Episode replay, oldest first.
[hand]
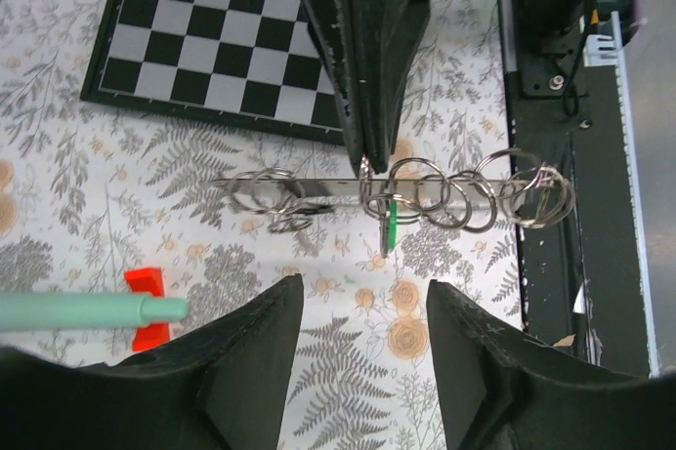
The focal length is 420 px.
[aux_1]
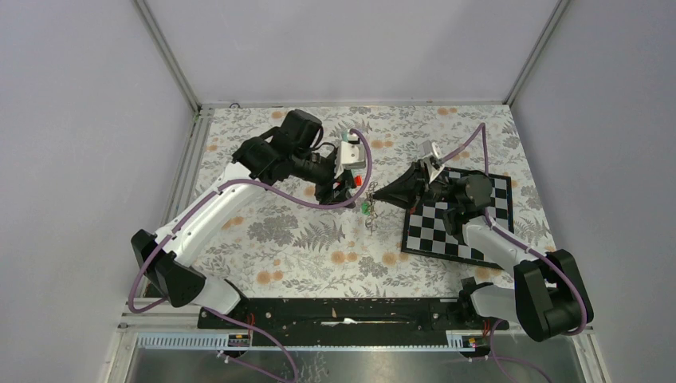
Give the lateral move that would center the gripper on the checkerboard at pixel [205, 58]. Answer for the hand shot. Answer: For the checkerboard at pixel [205, 58]: 16.2 cm to the left.
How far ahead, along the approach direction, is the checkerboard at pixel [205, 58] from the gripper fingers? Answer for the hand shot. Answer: 32.9 cm from the fingertips.
